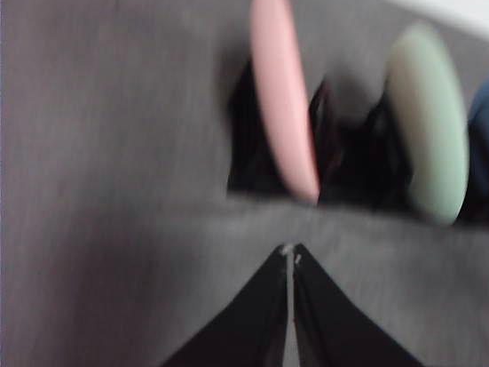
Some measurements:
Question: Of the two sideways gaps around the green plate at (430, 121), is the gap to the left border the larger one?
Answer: Yes

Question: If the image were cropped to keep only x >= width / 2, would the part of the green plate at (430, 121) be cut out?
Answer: No

